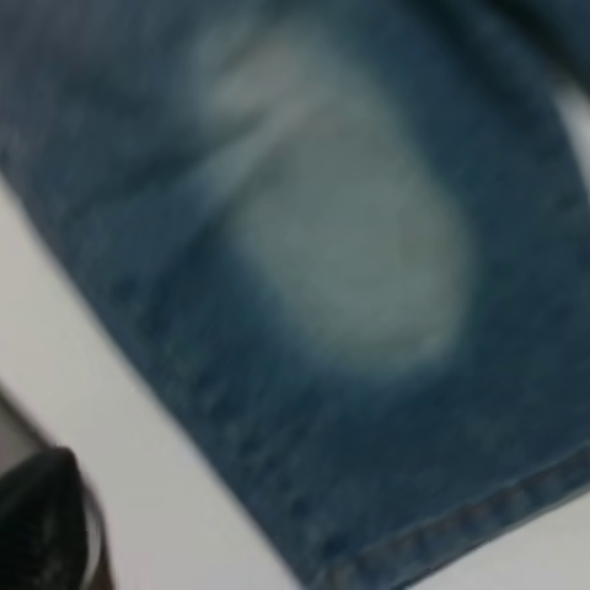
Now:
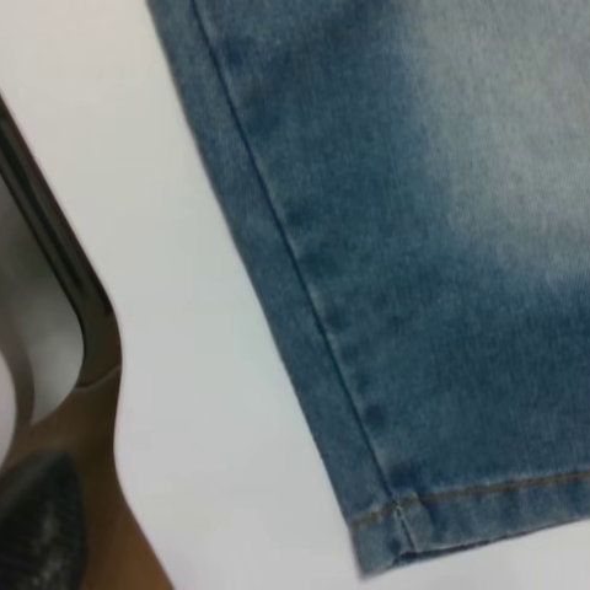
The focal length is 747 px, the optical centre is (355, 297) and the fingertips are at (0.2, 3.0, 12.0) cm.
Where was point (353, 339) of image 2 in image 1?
[268, 455]
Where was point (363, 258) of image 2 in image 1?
[259, 395]
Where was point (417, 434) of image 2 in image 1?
[337, 513]
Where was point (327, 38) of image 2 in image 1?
[189, 258]
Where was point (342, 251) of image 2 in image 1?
[242, 394]
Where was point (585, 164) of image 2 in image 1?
[396, 287]
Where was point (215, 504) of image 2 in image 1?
out of view
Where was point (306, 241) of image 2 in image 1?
[214, 393]
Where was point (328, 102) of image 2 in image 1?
[202, 298]
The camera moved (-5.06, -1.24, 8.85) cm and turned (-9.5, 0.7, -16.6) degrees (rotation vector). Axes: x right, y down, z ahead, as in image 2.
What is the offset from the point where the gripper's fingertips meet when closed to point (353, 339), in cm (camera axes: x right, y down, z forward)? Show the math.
Same point in image 1: (268, 455)
Lens distortion: small
Corrected for the turn = (268, 455) rotated by (9.5, -0.7, 16.6) degrees = (237, 299)
Shift in x = 237 - 353 = -116 px
Pixels from centre = 237 - 355 = -118 px
Depth = (focal length * move right - pixels from centre * move ahead) / shift = (747 * (-5.06) - (-118) * 8.85) / (-116) = (-3779.82 - (-1044.3)) / (-116) = -2735.52 / (-116) = 23.6 cm
Right of the camera = (x - centre x) * depth / focal length = (353 - 355) * 23.6 / 747 = -0.1 cm
Down from the camera = (y - centre y) * depth / focal length = (339 - 297) * 23.6 / 747 = 1.3 cm
From the fingertips = (right, down, depth) - fingertips = (-0.1, 1.3, 23.6) - (0.2, 3.0, 12.0) = (-0.3, -1.7, 11.6) cm
Between the fingers? no
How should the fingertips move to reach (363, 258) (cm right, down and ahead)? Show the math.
Same point in image 1: (259, 395)
Lens distortion: small
Corrected for the turn = (259, 395) rotated by (9.5, -0.7, 16.6) degrees = (244, 240)
Shift in x = 244 - 363 = -119 px
Pixels from centre = 244 - 355 = -111 px
Depth = (focal length * move right - pixels from centre * move ahead) / shift = (747 * (-5.06) - (-111) * 8.85) / (-119) = (-3779.82 - (-982.35)) / (-119) = -2797.47 / (-119) = 23.5 cm
Right of the camera = (x - centre x) * depth / focal length = (363 - 355) * 23.5 / 747 = 0.3 cm
Down from the camera = (y - centre y) * depth / focal length = (258 - 297) * 23.5 / 747 = -1.2 cm
From the fingertips = (right, down, depth) - fingertips = (0.3, -1.2, 23.5) - (0.2, 3.0, 12.0) = (0.1, -4.2, 11.5) cm
Between the fingers? no
